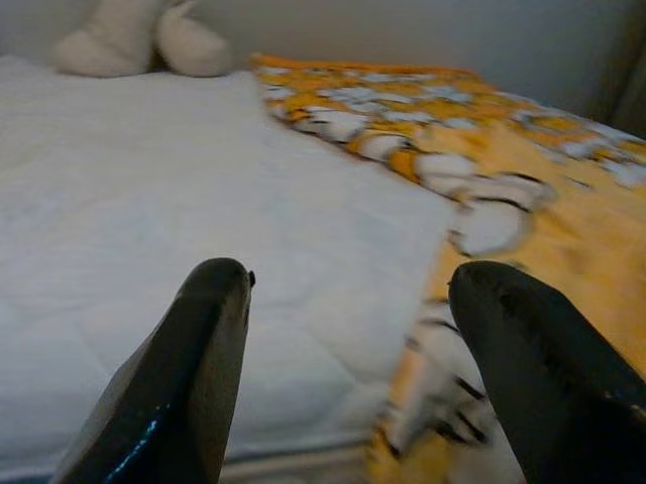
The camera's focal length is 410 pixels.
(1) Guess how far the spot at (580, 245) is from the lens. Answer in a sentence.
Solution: The spot at (580, 245) appears at a camera distance of 409 millimetres.
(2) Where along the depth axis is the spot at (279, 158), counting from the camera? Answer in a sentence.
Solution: The camera's distance to the spot at (279, 158) comes out to 665 millimetres.
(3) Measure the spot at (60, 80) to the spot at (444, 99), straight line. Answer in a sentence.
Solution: A straight line from the spot at (60, 80) to the spot at (444, 99) would be 973 millimetres long.
